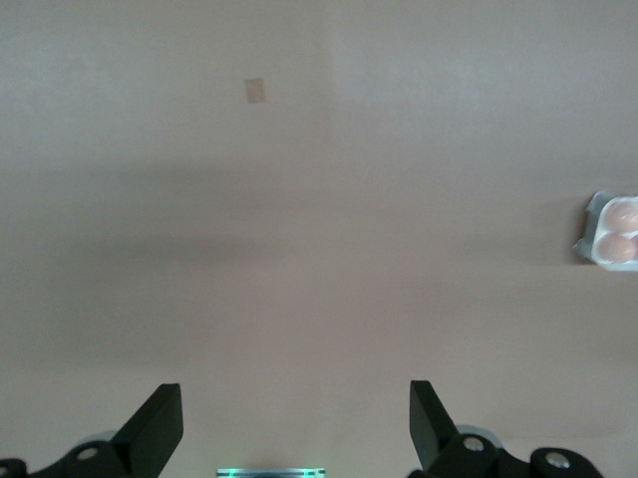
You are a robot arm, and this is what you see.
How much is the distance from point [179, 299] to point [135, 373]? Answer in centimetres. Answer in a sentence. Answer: The direct distance between point [179, 299] and point [135, 373] works out to 16.1 centimetres.
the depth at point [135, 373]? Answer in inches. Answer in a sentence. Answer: Point [135, 373] appears at a camera distance of 24.6 inches.
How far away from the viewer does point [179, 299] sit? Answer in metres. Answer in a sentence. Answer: Along the camera's viewing axis, point [179, 299] is 0.587 metres out.
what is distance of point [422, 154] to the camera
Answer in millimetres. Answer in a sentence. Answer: The range from the camera to point [422, 154] is 530 millimetres.
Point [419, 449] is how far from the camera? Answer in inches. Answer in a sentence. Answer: The range from the camera to point [419, 449] is 5.3 inches.
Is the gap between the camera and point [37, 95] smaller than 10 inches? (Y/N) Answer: N
